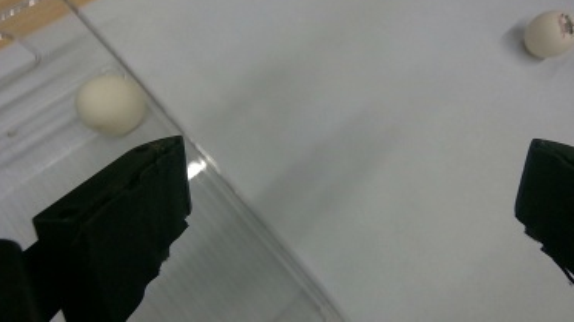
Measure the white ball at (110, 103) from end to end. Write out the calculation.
Actual size ≈ 4.0 cm
Endpoints: (101, 132), (119, 78)
Size in the image = √((119 - 101)² + (132 - 78)²) = 57 px
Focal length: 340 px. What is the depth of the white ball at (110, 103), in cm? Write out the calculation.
Depth = focal length · actual size / size in the image = 340 · 4.0 / 57 = 23.9 cm
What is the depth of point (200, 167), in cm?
24.1
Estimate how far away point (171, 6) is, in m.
0.282
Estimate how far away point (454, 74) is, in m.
0.292
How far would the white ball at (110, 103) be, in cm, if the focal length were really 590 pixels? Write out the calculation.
Depth = focal length · actual size / size in the image = 590 · 4.0 / 57 = 41.4 cm
